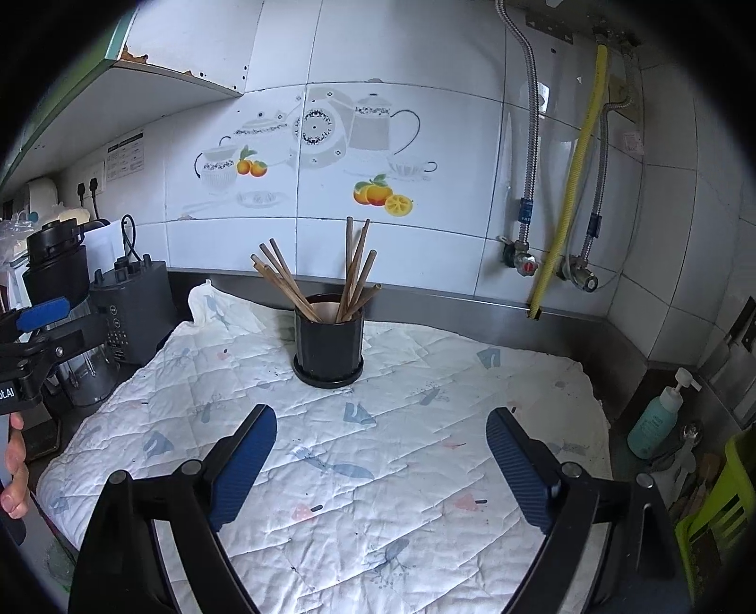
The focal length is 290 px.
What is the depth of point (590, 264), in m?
0.453
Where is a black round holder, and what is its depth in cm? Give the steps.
Position in the image: (329, 350)
Endpoints: (296, 348), (361, 349)
Size in the image = √((361 − 296)² + (349 − 348)²) = 65 px
Actual size ≈ 9.7 cm
Distance from the camera = focal length × actual size ÷ size in the image = 290 × 9.7 ÷ 65 = 43.3 cm
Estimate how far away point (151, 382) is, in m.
0.365
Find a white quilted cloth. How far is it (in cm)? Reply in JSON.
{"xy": [382, 502], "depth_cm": 26.9}
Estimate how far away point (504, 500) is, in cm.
27.0
